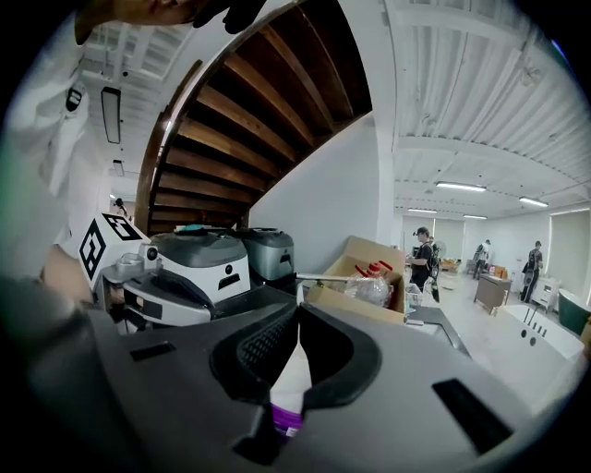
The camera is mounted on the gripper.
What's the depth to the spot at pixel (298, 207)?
That's 163 cm.
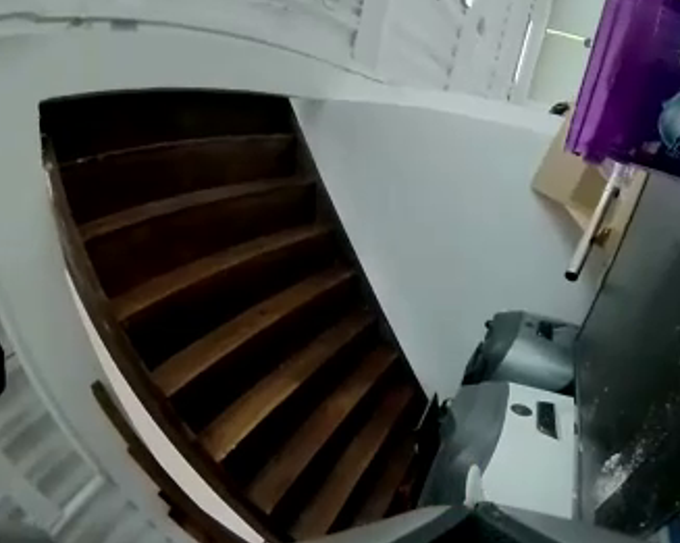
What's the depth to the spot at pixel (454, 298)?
That's 167 cm.
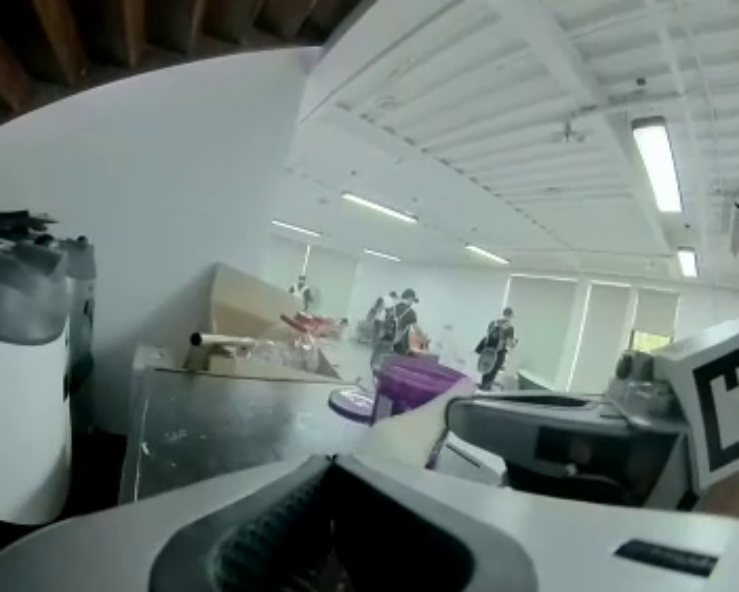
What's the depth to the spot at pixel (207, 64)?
That's 128 cm.
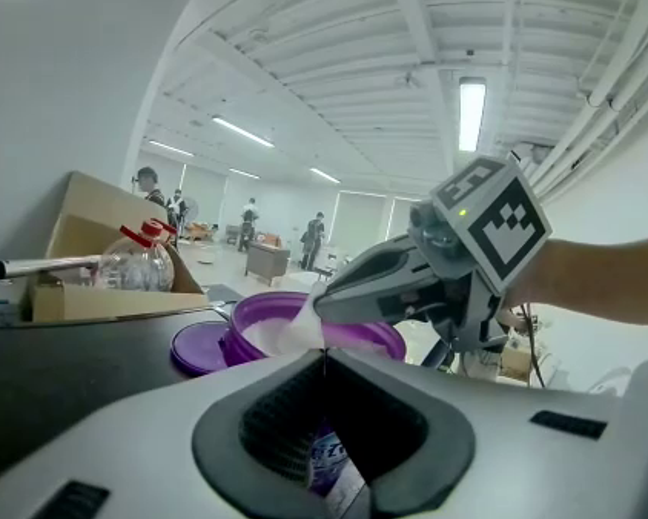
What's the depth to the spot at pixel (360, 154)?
That's 401 cm.
